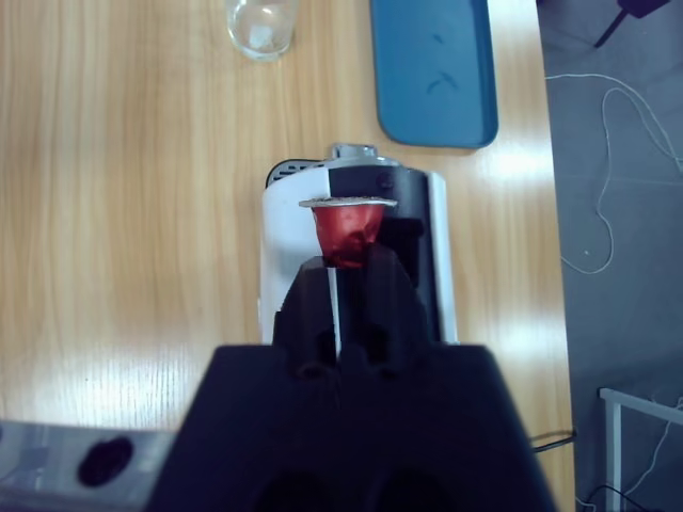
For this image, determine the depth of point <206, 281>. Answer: Looks like 0.319 m.
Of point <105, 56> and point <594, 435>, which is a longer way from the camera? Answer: I'd go with point <594, 435>.
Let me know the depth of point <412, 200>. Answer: Estimated at 0.150 m.
